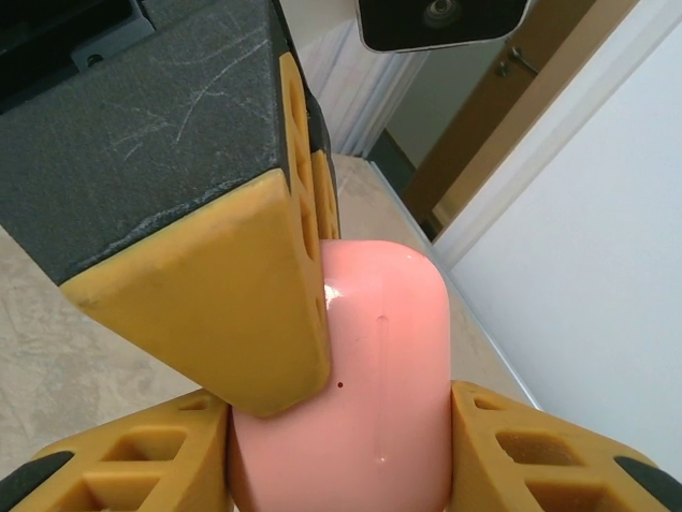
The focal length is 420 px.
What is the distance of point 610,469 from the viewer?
6.0 cm

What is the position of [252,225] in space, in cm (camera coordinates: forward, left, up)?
(6.0, 1.3, 0.4)

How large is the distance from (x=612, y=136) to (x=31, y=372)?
27.63 inches

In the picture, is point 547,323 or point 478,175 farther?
point 478,175

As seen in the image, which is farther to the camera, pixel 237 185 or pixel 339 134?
pixel 339 134

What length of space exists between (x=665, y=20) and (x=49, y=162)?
703 millimetres

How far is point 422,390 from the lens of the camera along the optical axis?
80 millimetres

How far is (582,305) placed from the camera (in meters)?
0.601

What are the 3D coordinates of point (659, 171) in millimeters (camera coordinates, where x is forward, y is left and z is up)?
(525, -398, 106)

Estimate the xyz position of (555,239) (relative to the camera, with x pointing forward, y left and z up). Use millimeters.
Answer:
(635, -323, 24)

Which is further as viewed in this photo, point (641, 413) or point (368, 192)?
point (368, 192)

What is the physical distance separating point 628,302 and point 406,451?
1.969ft

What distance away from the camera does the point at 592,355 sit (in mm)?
590

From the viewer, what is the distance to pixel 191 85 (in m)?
0.066

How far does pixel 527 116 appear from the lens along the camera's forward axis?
669 mm

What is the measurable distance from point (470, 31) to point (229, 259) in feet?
0.295

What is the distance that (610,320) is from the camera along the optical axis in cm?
57.1

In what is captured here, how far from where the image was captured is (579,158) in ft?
1.992

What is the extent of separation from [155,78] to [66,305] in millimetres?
372

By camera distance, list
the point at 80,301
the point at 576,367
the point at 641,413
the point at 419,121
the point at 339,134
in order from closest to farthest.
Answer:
the point at 80,301
the point at 641,413
the point at 576,367
the point at 339,134
the point at 419,121

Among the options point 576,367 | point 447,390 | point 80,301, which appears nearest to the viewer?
point 80,301

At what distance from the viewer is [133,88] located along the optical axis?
2.63 inches

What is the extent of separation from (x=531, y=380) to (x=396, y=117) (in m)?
2.815
